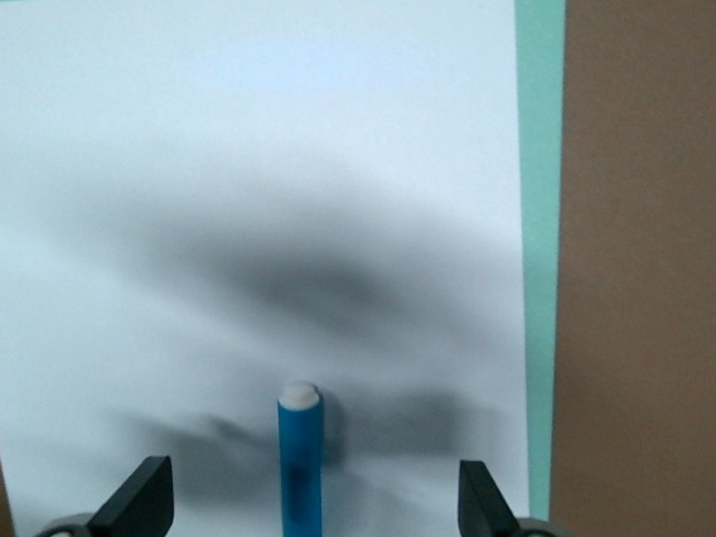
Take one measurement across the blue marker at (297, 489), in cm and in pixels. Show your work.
Physical size ≈ 1.5 cm
Endpoints: (281, 489), (320, 489)
Size in pixels = 320 - 281 = 39 px
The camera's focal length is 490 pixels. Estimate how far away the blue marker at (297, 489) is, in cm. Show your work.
Depth = focal length · physical size / size in pixels = 490 · 1.5 / 39 = 18.8 cm
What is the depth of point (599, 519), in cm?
20.1
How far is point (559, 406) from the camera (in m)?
0.192
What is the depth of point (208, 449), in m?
0.193
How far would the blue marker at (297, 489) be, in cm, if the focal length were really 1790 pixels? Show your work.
Depth = focal length · physical size / size in pixels = 1790 · 1.5 / 39 = 68.8 cm
